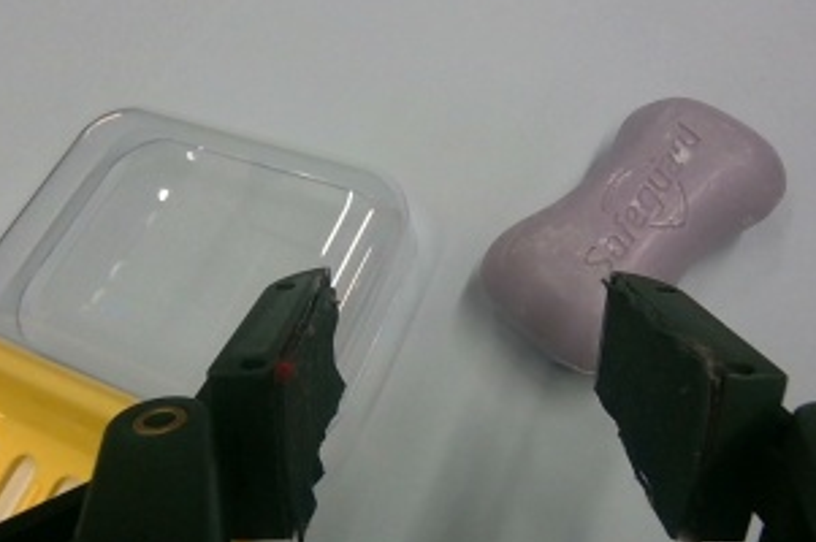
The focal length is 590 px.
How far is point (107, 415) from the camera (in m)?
0.151
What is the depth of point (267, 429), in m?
0.073
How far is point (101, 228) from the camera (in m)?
0.220
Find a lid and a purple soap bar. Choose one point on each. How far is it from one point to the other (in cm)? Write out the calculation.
Lid: pixel (180, 212), depth ≈ 21.8 cm
Purple soap bar: pixel (684, 182), depth ≈ 16.0 cm
Difference across the image ≈ 16.1 cm
Depth difference = 21.8 - 16.0 = 5.8 cm
Distance = sqrt(difference across the image^2 + depth difference^2) = sqrt(16.1^2 + 5.8^2) = 17.1 cm
